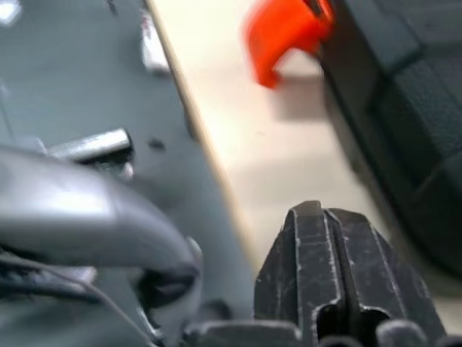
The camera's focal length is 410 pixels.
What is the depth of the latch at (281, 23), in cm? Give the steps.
Actual size ≈ 3.4 cm
Edges: (258, 0), (312, 54)
Size in the image = √((312 - 258)² + (54 - 0)²) = 76 px
Distance = focal length × actual size / size in the image = 410 × 3.4 / 76 = 18.3 cm
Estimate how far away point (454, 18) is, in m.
0.146
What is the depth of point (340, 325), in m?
0.064
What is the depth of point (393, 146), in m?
0.147
